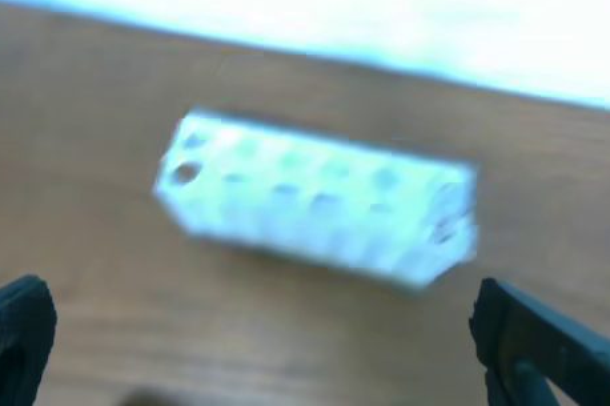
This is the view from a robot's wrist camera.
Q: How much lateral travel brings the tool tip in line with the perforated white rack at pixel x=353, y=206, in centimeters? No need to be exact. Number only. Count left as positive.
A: -5
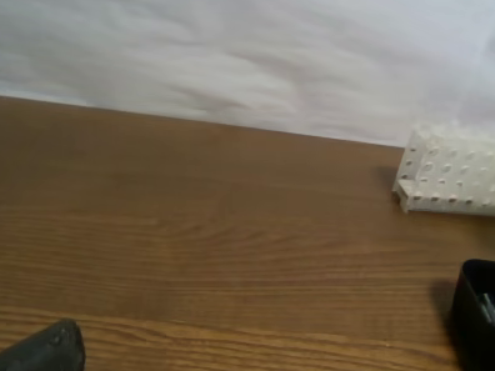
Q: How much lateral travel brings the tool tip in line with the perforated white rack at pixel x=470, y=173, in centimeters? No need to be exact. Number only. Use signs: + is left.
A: -20
